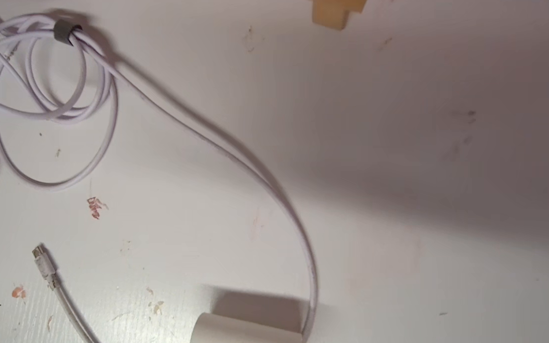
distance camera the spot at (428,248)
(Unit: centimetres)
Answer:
About 21.0 cm
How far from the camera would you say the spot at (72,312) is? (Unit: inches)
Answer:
About 8.5 in
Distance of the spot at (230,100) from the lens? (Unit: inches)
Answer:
About 8.8 in
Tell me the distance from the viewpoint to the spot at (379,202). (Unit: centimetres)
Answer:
About 21.4 cm
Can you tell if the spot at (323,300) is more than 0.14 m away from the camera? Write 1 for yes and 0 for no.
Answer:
1
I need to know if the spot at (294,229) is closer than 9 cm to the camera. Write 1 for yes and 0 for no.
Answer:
0
